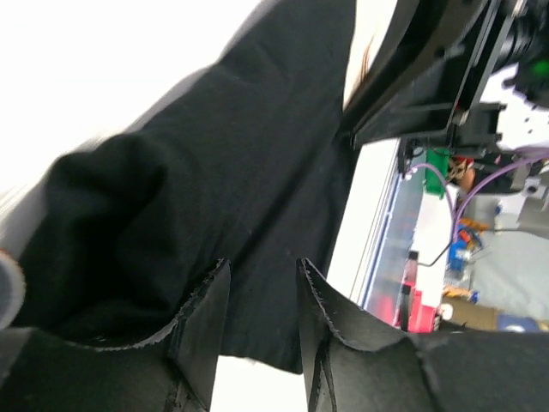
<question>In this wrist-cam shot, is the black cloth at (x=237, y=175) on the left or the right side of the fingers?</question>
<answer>Left, I think.</answer>
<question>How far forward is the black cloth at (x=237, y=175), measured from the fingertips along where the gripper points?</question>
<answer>28 mm.</answer>
